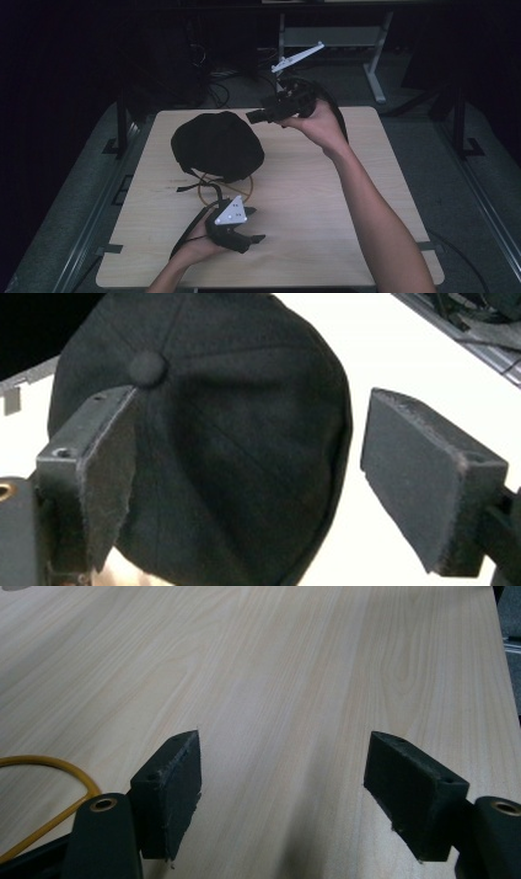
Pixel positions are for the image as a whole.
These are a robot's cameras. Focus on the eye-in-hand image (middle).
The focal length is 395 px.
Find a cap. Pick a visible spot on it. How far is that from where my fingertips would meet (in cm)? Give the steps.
Where the fingertips would meet: pixel (242, 406), depth ≈ 11.2 cm
Cap: pixel (227, 438), depth ≈ 17.5 cm
Ahead = object depth − fingertip depth = 17.5 − 11.2 = 6.3 cm
Right of the fingertips ≈ -0.2 cm
Down from the fingertips ≈ 1.8 cm
Distance = √(ahead² + right² + down²) = √(6.3² + (-0.2)² + 1.8²) = 6.6 cm
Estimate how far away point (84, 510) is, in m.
0.069
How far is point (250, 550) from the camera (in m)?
0.186
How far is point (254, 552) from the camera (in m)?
0.186
